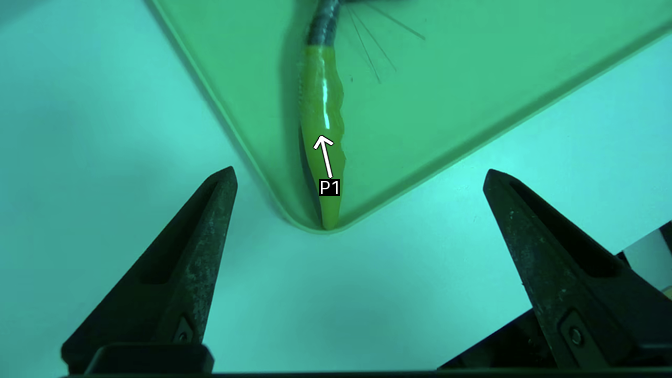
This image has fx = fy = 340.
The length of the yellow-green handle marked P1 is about 11.4 cm.
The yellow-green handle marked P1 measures 2.5 cm across.
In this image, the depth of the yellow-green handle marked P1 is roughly 21.0 cm.
